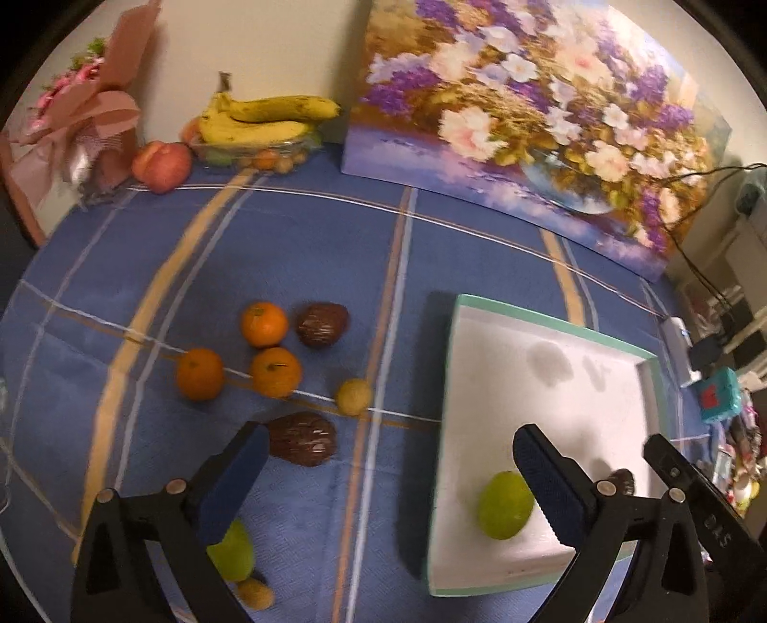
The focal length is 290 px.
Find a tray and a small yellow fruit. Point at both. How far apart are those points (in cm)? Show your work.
Tray: at (550, 323), depth ≈ 25.6 cm
Small yellow fruit: at (353, 396), depth ≈ 20.0 cm
Offset in the image plane ≈ 19.0 cm
Depth offset = 25.6 - 20.0 = 5.6 cm
Distance = √(offset in the image plane² + depth offset²) = √(19.0² + 5.6²) = 19.8 cm
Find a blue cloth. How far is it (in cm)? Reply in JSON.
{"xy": [287, 239], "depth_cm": 27.9}
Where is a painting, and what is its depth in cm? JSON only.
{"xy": [527, 119], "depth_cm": 26.3}
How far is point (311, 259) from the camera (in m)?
0.270
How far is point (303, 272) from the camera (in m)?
0.262
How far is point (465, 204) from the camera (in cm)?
36.3
